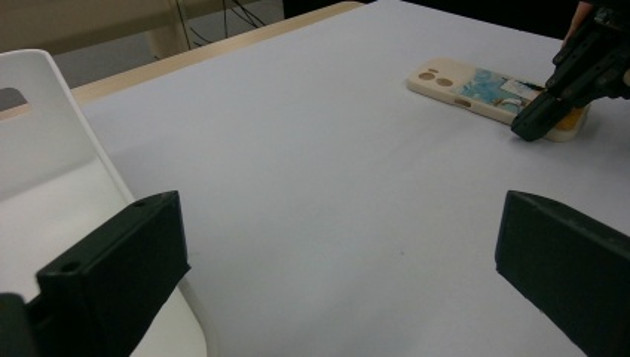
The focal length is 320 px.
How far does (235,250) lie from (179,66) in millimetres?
359

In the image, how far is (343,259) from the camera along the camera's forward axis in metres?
0.212

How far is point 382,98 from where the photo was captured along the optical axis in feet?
1.172

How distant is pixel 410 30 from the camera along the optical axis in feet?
1.641

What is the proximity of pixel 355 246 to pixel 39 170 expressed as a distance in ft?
0.857

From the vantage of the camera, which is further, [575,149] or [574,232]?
[575,149]

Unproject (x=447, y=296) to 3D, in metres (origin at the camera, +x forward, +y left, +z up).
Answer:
(0.193, -0.080, -0.071)

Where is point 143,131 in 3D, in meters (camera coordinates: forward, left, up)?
(0.317, 0.169, 0.047)

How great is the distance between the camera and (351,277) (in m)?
0.203

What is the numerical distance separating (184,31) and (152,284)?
179.2 centimetres

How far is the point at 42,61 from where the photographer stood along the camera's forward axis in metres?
0.224

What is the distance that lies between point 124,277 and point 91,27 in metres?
1.708

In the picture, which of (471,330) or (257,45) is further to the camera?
(257,45)

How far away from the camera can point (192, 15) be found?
1577 millimetres

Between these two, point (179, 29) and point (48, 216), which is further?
point (179, 29)

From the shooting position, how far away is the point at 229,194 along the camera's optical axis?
255mm

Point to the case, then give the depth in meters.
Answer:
[461,85], 0.355 meters

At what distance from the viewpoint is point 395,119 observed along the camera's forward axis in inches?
12.88
